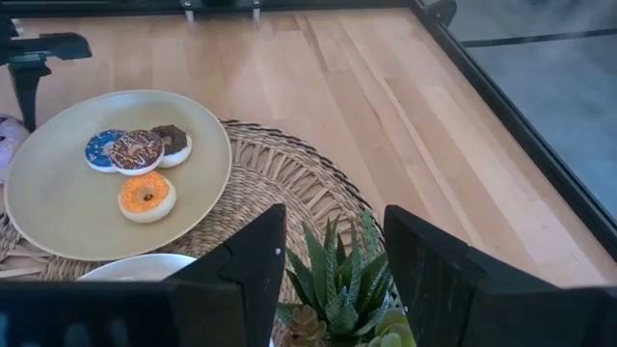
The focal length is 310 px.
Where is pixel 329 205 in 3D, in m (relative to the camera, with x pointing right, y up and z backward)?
(0.025, -0.036, -0.348)

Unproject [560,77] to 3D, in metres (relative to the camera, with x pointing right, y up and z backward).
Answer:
(1.739, 0.654, -2.122)

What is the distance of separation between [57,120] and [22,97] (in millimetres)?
33

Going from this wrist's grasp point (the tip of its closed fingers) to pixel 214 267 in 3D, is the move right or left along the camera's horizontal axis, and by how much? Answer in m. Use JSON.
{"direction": "left", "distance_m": 0.030}

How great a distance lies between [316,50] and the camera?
1.658 feet

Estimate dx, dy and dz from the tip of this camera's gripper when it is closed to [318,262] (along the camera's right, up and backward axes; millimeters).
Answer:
(-3, -42, -103)

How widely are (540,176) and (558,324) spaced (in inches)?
18.65

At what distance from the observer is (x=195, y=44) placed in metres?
0.47

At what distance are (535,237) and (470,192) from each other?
8.7 cm

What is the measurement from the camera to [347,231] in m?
0.34

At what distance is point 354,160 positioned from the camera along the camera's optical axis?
0.39m

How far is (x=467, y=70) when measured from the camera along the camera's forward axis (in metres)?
0.52

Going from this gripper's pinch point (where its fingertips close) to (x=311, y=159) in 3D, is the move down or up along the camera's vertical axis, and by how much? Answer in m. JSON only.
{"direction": "up", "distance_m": 0.035}

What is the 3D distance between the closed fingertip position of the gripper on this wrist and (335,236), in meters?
0.12

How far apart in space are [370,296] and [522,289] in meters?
0.16

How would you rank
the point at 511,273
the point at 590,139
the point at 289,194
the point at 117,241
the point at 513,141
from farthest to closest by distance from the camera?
the point at 590,139 → the point at 513,141 → the point at 289,194 → the point at 117,241 → the point at 511,273

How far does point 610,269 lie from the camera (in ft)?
1.17

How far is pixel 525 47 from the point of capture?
7.429 feet

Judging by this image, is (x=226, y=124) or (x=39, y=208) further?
(x=226, y=124)

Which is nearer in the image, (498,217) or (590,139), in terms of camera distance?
(498,217)

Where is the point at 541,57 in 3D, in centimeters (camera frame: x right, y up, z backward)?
(168.1, 82.9, -222.0)

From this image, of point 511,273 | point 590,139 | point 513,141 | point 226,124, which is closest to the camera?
point 511,273

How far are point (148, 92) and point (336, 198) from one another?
253 millimetres

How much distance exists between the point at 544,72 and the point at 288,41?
7.757ft

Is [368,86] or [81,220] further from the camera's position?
[368,86]

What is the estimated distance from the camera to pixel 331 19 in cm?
56.1

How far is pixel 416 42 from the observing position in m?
0.56
